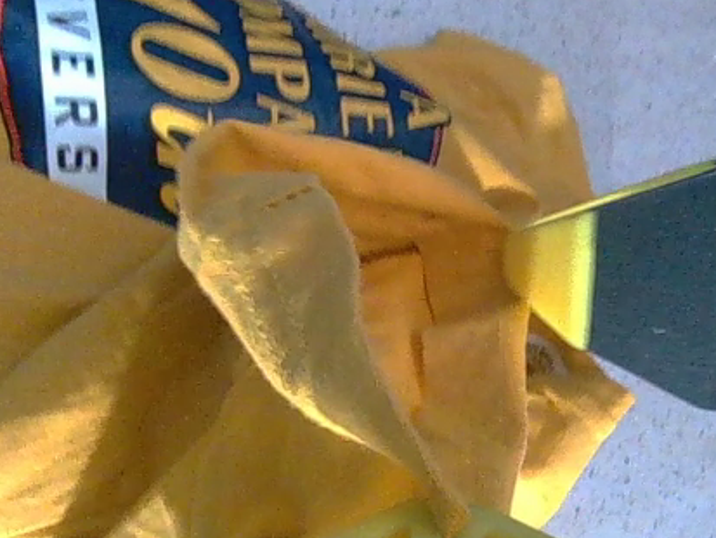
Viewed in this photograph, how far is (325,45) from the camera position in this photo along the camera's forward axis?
0.27m

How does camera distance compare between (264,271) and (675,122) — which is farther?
(675,122)

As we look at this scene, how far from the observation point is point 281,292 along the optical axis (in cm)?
11.4

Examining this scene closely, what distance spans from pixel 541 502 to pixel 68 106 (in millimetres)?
227

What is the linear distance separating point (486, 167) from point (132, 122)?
0.14 metres

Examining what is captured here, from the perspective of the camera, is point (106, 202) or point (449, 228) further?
point (106, 202)

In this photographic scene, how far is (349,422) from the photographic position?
9.8cm

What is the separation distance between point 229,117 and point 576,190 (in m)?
0.21

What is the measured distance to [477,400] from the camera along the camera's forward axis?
0.533ft

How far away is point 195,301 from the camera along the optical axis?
19.1 centimetres

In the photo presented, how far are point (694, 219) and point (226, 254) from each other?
103 millimetres

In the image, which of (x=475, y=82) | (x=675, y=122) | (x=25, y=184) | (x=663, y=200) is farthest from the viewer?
(x=675, y=122)

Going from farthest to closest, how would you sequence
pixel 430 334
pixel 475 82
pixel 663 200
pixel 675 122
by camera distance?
pixel 675 122 → pixel 475 82 → pixel 430 334 → pixel 663 200

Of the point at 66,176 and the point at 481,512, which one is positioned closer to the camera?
the point at 481,512

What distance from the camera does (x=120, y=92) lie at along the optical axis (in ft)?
0.75

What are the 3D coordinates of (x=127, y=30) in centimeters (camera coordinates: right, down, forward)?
(-7.5, -7.8, 23.4)

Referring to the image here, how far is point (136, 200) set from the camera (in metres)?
0.24

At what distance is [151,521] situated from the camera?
0.17 metres

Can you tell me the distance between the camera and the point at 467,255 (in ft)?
0.61

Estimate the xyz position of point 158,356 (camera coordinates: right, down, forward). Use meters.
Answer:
(-0.053, 0.024, 0.189)

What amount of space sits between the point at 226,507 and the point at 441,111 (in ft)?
0.61

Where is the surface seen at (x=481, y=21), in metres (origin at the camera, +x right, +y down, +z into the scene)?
(0.072, -0.143, 0.391)

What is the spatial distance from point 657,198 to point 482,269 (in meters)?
0.05
